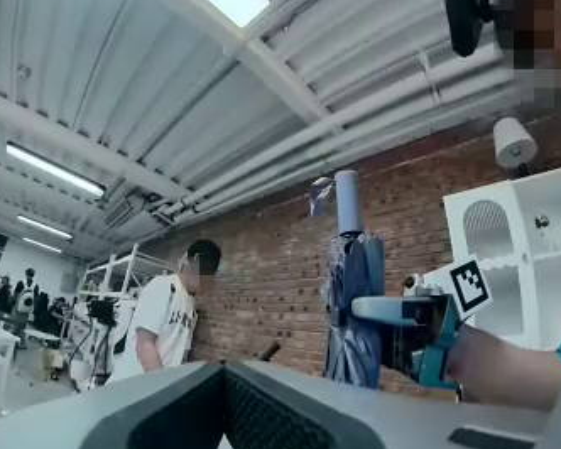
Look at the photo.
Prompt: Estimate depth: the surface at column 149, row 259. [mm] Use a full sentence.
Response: The surface at column 149, row 259 is at a depth of 2656 millimetres.

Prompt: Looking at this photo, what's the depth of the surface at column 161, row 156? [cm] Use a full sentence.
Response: In camera coordinates, the surface at column 161, row 156 has a depth of 253.1 centimetres.

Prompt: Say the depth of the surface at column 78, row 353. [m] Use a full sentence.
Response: The distance between the lens and the surface at column 78, row 353 is 2.771 metres.

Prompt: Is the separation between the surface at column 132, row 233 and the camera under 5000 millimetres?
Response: yep

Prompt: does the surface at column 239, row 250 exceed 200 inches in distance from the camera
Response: nope

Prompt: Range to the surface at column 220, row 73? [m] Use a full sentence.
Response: From where the picture was taken, the surface at column 220, row 73 is about 1.671 metres away.

